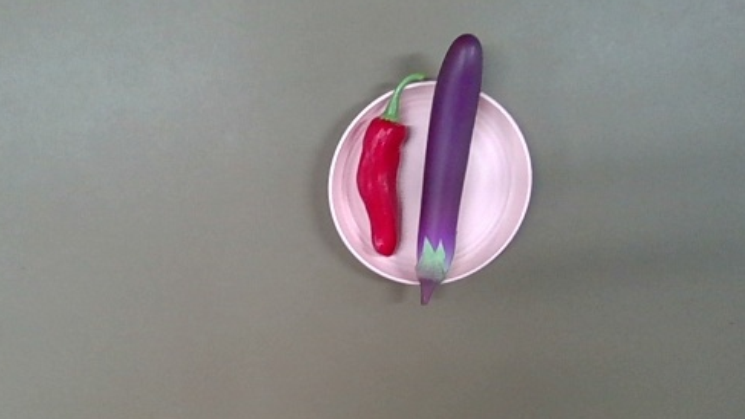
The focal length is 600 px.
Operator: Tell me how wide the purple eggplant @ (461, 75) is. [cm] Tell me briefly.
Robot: Width-wise, the purple eggplant @ (461, 75) comes in at 3.8cm.
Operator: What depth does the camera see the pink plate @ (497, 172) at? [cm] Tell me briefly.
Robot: Along the camera's viewing axis, the pink plate @ (497, 172) is 59.4cm out.
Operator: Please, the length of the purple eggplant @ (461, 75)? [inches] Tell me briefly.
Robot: Measured end to end, the purple eggplant @ (461, 75) is approximately 9.9in.
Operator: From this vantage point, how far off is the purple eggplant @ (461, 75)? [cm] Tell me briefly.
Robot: The range from the camera to the purple eggplant @ (461, 75) is 51.3cm.
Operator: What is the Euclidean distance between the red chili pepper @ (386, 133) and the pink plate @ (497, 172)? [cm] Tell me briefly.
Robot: As the crow flies, the red chili pepper @ (386, 133) to the pink plate @ (497, 172) is 13.1cm.
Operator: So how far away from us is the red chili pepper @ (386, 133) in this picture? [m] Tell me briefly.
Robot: The red chili pepper @ (386, 133) has a depth from the camera of 0.547m.
